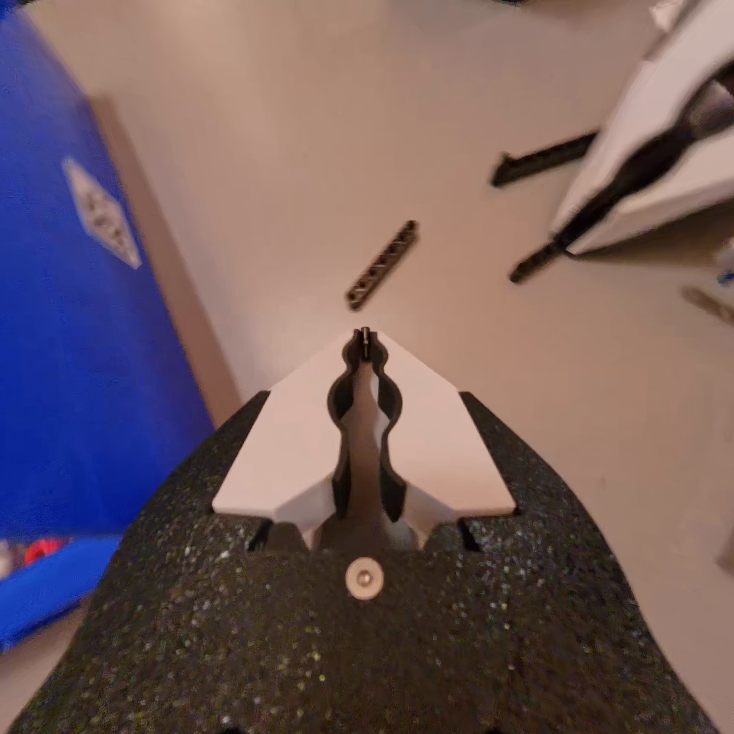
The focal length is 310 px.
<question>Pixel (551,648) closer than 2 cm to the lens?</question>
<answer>no</answer>
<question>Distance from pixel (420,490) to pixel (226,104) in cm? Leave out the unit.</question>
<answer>24.9</answer>
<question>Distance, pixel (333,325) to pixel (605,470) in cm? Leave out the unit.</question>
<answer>14.0</answer>
